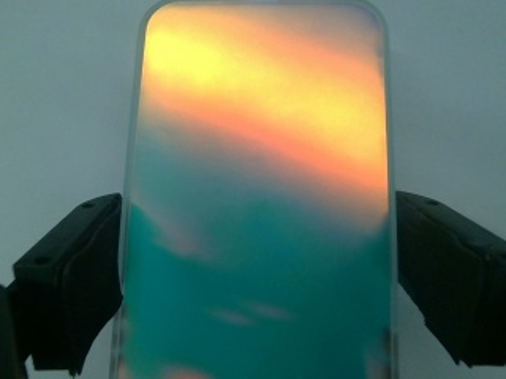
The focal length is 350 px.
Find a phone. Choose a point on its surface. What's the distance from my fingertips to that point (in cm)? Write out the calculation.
Where the fingertips would meet: pixel (252, 209), depth ≈ 11.2 cm
Phone: pixel (263, 158), depth ≈ 8.6 cm
Forward = object depth - fingertip depth = 8.6 - 11.2 = -2.6 cm
Right of the fingertips ≈ 0.1 cm
Down from the fingertips ≈ -1.4 cm
Total distance = √(forward² + right² + down²) = √((-2.6)² + 0.1² + (-1.4)²) = 3.0 cm
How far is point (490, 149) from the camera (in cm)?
12.2
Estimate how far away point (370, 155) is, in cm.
8.6
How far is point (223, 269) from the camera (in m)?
0.084
